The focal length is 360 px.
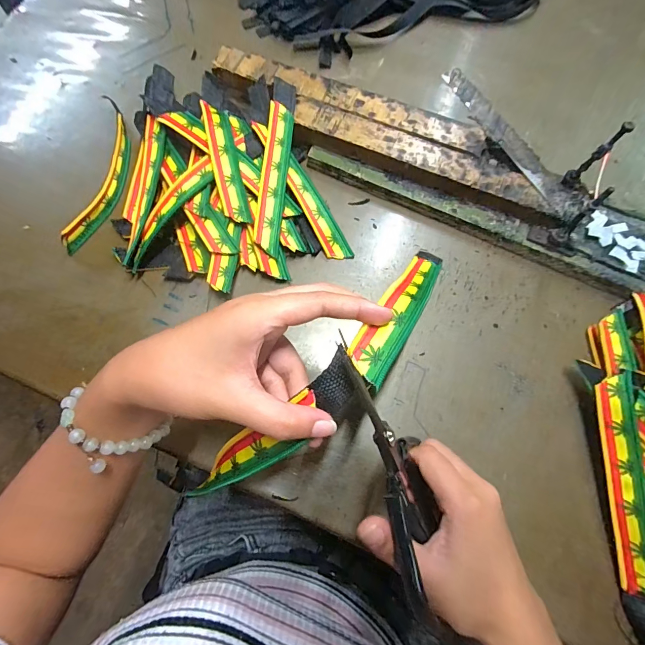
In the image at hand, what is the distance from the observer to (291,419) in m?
0.19

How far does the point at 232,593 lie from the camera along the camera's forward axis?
9.12 inches

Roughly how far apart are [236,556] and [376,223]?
1.333ft

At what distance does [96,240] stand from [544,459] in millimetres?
503

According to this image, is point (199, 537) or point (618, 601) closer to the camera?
point (618, 601)

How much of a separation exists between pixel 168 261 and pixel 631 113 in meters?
0.60

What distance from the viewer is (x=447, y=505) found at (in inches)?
8.55

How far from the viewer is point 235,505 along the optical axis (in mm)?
442

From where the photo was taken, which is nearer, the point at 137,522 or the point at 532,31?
the point at 532,31

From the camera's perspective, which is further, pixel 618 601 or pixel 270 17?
pixel 270 17

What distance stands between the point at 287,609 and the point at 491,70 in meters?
0.65

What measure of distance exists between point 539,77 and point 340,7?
28.8cm

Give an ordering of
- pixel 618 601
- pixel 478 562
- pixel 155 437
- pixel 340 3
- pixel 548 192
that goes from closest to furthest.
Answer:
pixel 478 562
pixel 155 437
pixel 618 601
pixel 548 192
pixel 340 3

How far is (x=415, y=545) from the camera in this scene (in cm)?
21.4

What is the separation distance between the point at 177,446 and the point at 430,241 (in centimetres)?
32.9

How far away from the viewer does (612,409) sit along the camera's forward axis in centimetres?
31.0

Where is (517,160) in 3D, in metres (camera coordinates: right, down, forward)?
(0.208, -0.173, 0.380)

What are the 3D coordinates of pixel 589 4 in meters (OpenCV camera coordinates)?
(0.385, -0.459, 0.514)

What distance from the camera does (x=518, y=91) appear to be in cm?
48.5

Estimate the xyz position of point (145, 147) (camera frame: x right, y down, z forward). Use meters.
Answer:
(-0.197, -0.196, 0.397)

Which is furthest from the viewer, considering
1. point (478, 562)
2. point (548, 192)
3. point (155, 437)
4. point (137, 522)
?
point (137, 522)

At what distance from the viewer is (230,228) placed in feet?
1.20

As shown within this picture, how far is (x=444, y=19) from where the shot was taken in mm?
510
